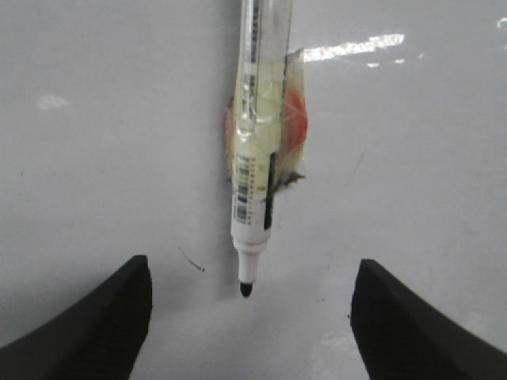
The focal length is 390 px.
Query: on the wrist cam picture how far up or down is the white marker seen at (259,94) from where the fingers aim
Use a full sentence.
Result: The tool-frame vertical offset from the gripper line to the white marker comes out to 0.052 m up.
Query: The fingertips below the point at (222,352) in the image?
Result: No.
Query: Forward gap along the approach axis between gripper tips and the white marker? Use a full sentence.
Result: Measured along the approach axis, the fingertips are short of the white marker by 0.025 m.
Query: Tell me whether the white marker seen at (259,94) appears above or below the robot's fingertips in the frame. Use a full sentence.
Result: The white marker seen at (259,94) appears above the robot's fingertips in the frame.
